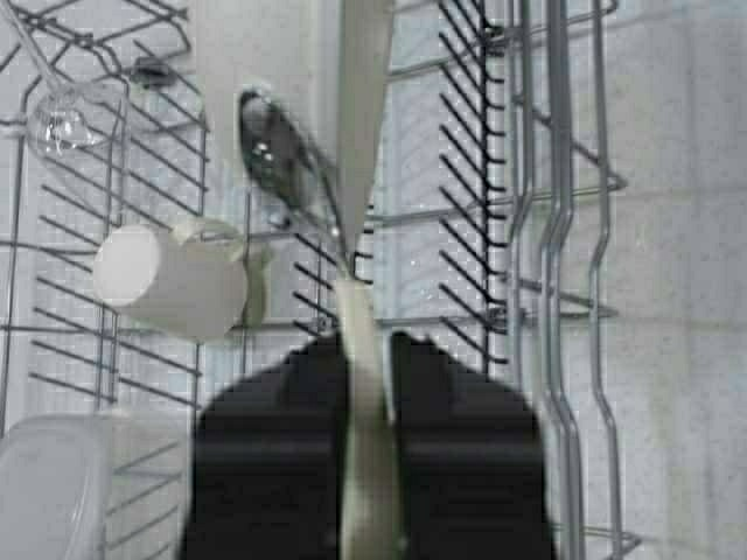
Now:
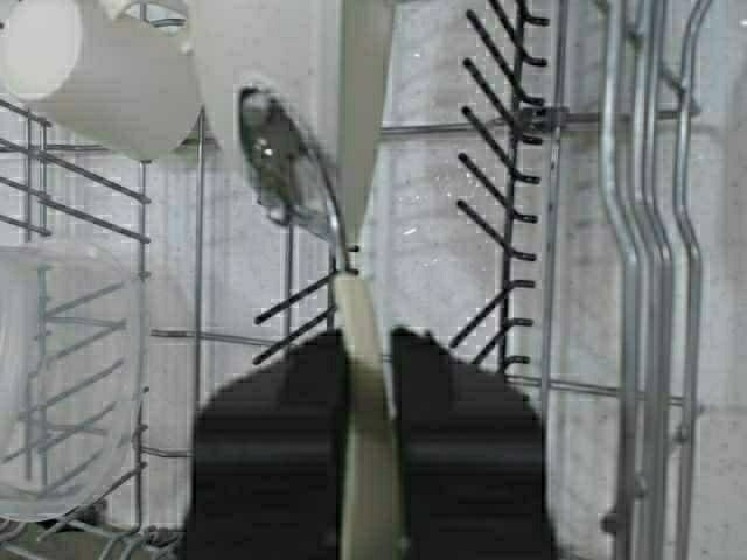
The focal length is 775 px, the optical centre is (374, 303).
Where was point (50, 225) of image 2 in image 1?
[116, 394]
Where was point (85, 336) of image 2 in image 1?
[148, 486]
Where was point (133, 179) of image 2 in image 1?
[189, 358]
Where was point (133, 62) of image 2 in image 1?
[195, 272]
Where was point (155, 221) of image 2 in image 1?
[204, 390]
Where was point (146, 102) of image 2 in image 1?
[202, 300]
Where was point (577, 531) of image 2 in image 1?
out of view
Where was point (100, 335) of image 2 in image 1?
[159, 486]
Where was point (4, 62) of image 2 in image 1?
[99, 277]
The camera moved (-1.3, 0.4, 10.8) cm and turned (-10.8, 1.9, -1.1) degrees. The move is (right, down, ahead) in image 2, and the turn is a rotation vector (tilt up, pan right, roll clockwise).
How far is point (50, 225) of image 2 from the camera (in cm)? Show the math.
In image 1: (116, 394)
Lens distortion: small
Without the rotation = (116, 394) rotated by (10.8, -1.9, 1.1) degrees = (88, 242)
Parallax in x = 88 − 50 = 38 px
Pixels from centre = 88 − 374 = -286 px
Depth = (focal length × move right − pixels from centre × move ahead) ÷ parallax = (775 × (-1.3) − (-286) × 10.8) ÷ 38 = (-1007.5 − (-3088.8)) ÷ 38 = 2081.3 ÷ 38 = 54.8 cm
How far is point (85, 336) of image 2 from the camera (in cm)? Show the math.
In image 1: (148, 486)
Lens distortion: small
Without the rotation = (148, 486) rotated by (10.8, -1.9, 1.1) degrees = (124, 333)
Parallax in x = 124 − 85 = 39 px
Pixels from centre = 124 − 374 = -250 px
Depth = (focal length × move right − pixels from centre × move ahead) ÷ parallax = (775 × (-1.3) − (-250) × 10.8) ÷ 39 = (-1007.5 − (-2700)) ÷ 39 = 1692.5 ÷ 39 = 43.4 cm
